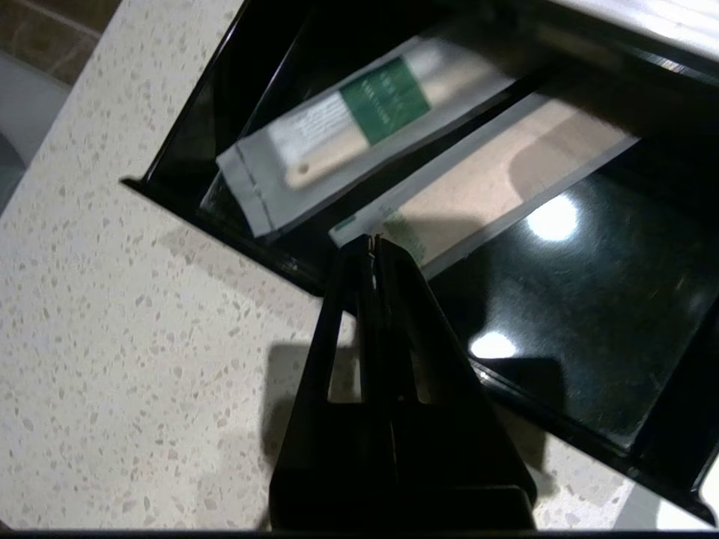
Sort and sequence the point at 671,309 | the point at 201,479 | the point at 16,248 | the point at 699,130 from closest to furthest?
the point at 699,130
the point at 671,309
the point at 201,479
the point at 16,248

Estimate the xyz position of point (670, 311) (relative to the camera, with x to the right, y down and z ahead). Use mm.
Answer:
(118, 16, 187)

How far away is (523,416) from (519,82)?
12.8 cm

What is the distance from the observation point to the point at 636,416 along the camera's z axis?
0.601 ft

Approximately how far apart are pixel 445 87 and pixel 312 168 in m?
0.060

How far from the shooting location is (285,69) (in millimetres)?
216

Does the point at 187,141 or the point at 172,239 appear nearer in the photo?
the point at 187,141

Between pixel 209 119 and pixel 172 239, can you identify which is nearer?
pixel 209 119

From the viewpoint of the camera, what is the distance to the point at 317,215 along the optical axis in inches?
8.22

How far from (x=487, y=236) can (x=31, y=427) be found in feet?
0.758

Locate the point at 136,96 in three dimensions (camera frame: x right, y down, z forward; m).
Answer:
(-0.113, -0.088, 0.240)

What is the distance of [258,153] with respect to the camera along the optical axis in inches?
7.93

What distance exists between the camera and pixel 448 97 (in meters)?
0.188

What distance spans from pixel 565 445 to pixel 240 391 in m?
0.136

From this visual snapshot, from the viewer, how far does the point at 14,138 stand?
45.1cm

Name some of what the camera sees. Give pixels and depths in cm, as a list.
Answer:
- flat beige packet (501, 180): 18.7 cm
- drawer (605, 299): 19.2 cm
- green label (386, 100): 18.9 cm

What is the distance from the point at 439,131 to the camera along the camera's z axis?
0.193 meters

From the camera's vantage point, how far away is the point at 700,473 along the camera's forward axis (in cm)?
14.5
